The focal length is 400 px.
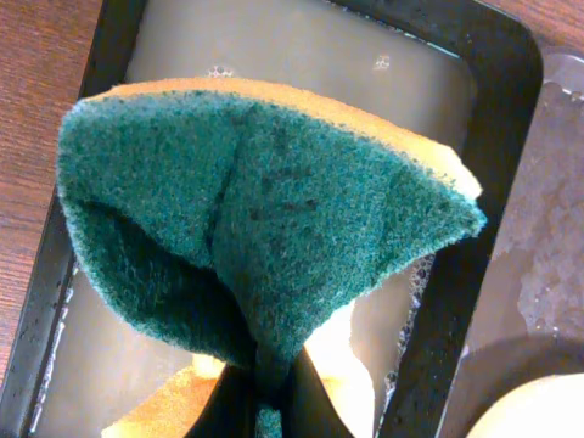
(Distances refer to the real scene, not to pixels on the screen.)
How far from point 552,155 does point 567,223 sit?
4.4 cm

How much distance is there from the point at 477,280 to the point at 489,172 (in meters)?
0.055

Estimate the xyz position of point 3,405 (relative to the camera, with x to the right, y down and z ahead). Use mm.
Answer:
(-114, 74, 149)

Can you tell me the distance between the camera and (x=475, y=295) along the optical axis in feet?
0.625

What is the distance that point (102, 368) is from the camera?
0.181m

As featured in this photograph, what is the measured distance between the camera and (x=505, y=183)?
0.191m

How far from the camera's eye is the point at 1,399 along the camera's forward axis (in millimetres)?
147

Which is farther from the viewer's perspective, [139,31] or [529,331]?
[529,331]

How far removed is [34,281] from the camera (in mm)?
138

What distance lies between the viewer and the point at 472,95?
220 millimetres

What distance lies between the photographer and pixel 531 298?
0.815ft

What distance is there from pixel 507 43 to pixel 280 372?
19.3 cm

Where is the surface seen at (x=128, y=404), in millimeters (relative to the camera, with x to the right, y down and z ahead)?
(-79, 90, 186)

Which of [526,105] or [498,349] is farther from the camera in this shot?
[498,349]

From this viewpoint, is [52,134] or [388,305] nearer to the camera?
[52,134]

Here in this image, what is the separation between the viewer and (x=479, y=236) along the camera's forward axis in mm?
196
